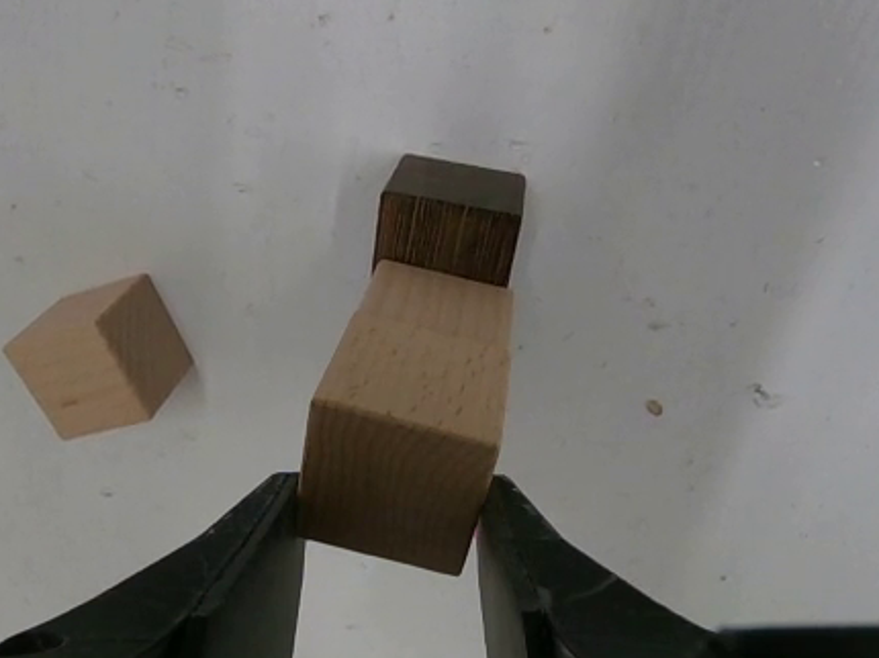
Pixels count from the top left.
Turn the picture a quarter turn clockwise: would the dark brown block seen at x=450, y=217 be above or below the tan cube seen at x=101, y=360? below
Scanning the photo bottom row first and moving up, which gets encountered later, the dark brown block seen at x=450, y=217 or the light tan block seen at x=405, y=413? the dark brown block
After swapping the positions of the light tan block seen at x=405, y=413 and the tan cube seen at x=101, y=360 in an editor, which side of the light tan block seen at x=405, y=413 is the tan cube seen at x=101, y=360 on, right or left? right
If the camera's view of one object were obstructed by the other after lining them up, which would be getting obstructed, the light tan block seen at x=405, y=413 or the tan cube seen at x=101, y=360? the tan cube
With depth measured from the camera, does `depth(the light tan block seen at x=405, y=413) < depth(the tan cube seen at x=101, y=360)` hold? yes
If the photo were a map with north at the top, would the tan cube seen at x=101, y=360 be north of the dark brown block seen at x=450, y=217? no
